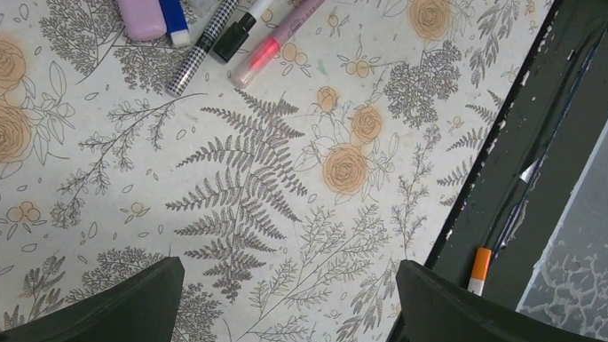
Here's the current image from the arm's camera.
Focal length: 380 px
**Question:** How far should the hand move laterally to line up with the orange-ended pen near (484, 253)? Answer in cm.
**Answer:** right 18 centimetres

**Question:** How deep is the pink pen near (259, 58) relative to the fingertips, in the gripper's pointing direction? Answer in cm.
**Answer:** 17 centimetres

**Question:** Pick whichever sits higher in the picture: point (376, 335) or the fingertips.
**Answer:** the fingertips

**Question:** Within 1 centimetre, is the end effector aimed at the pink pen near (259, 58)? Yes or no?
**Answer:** no

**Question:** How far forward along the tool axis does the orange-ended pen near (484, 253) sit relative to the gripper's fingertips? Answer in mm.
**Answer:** 124 millimetres

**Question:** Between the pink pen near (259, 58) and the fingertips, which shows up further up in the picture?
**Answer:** the pink pen near (259, 58)

